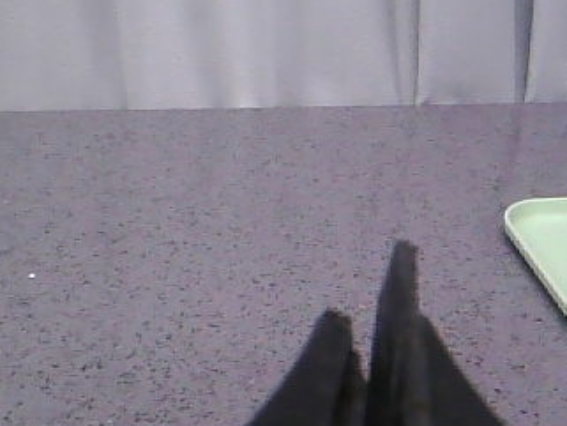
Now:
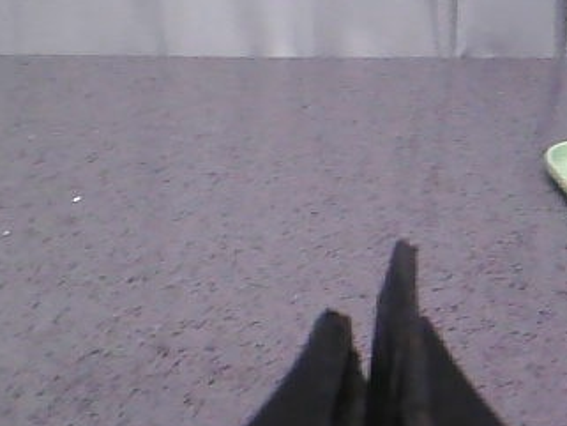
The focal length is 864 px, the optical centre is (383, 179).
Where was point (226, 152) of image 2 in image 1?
[186, 217]
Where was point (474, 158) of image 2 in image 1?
[433, 217]
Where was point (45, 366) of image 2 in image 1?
out of view
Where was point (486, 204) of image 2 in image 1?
[444, 269]
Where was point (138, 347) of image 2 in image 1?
out of view
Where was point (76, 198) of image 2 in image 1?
[33, 273]
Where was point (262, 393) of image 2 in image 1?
out of view
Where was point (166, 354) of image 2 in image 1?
out of view
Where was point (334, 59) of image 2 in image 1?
[296, 108]
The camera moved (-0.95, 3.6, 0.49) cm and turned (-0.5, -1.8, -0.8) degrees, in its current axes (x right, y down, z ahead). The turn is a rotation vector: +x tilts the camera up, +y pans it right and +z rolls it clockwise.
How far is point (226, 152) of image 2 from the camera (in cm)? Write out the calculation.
Match in image 1: (186, 217)
Lens distortion: small
Without the rotation = (186, 217) rotated by (0.5, 1.8, 0.8) degrees = (214, 207)
Parallax in y = 207 − 152 = 55 px
Pixels from centre = 207 − 179 = 28 px
Depth = (focal length × move down − pixels from centre × move ahead) ÷ parallax = (864 × 3.6 − 28 × 0.49) ÷ 55 = (3110.4 − 13.72) ÷ 55 = 3096.68 ÷ 55 = 56.3 cm
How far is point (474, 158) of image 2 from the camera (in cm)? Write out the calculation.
Match in image 1: (433, 217)
Lens distortion: small
Without the rotation = (433, 217) rotated by (0.5, 1.8, 0.8) degrees = (460, 210)
Parallax in y = 210 − 158 = 52 px
Pixels from centre = 210 − 179 = 31 px
Depth = (focal length × move down − pixels from centre × move ahead) ÷ parallax = (864 × 3.6 − 31 × 0.49) ÷ 52 = (3110.4 − 15.19) ÷ 52 = 3095.21 ÷ 52 = 59.5 cm
